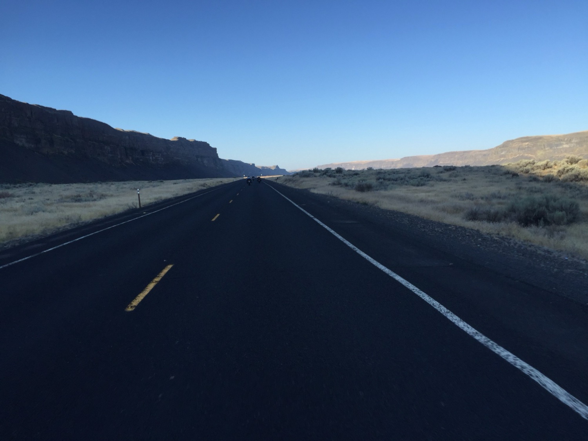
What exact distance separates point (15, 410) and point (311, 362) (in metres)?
2.68

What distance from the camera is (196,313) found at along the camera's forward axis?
15.9 feet

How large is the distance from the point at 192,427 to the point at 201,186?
193ft

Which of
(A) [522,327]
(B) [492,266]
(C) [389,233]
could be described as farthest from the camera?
(C) [389,233]

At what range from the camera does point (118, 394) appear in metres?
3.06

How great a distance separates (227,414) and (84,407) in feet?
4.20

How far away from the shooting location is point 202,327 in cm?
438

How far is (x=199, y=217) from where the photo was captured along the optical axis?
53.2 ft

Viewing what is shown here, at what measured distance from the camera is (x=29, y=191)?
41.0 m

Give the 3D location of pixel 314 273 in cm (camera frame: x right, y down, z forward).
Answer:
(41, 108, 674)

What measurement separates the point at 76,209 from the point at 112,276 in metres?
19.0

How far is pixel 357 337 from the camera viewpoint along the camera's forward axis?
4.04 meters

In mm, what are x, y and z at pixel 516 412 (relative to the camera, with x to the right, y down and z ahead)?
(1823, 1580, 2719)

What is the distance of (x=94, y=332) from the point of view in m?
4.36

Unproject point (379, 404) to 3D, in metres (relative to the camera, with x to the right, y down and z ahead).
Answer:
(0.73, 1.57, 2.84)

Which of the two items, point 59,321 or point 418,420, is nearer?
point 418,420

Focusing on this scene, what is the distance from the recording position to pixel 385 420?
265 centimetres

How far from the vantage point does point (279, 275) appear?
260 inches

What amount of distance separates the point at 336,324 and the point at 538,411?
7.31ft

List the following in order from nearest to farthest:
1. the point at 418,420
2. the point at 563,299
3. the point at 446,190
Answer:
the point at 418,420, the point at 563,299, the point at 446,190

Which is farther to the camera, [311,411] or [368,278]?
[368,278]

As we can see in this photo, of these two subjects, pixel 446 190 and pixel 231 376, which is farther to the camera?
pixel 446 190

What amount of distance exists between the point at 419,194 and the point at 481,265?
2041cm
